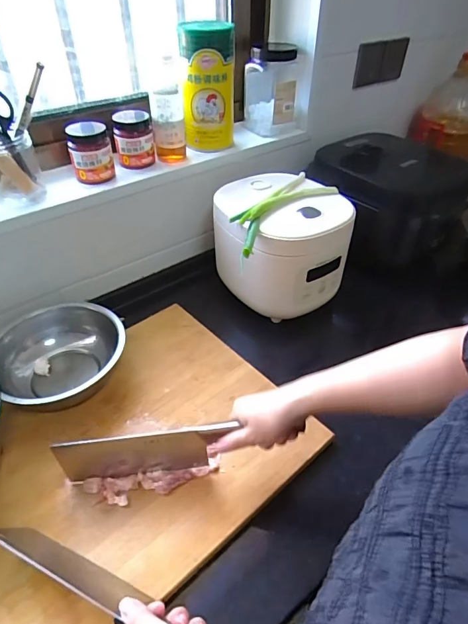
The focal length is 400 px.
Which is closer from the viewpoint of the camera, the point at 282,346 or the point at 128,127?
the point at 128,127

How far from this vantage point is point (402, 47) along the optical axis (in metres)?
0.962

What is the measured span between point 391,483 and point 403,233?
64.8cm

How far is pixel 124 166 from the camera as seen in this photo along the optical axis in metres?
0.734

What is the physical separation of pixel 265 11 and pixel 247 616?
1190mm

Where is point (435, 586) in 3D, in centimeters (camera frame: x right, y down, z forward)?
(9.1, 12.3, 18.2)

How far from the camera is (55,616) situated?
1.352 ft

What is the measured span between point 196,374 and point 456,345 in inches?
15.24

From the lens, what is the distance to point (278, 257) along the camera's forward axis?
0.648m

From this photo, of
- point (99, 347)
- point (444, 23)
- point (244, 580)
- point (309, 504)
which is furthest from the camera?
point (444, 23)

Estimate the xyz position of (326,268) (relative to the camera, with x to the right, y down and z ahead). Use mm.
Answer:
(158, -74, 692)

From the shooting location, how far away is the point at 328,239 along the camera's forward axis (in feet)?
2.131

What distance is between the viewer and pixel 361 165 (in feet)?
2.996

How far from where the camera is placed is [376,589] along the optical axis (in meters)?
0.202

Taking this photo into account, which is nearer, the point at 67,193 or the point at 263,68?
the point at 67,193

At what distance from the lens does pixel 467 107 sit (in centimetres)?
104.0

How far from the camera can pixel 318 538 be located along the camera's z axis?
1.595 feet

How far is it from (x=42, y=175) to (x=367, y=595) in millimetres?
722

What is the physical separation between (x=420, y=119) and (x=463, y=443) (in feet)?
3.755

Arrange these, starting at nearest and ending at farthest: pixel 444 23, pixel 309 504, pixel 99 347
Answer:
pixel 309 504, pixel 99 347, pixel 444 23

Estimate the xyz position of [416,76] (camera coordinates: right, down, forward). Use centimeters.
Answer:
(46.8, -60.4, 103.2)

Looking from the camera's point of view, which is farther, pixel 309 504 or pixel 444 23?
pixel 444 23

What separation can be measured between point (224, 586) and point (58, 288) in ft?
1.826
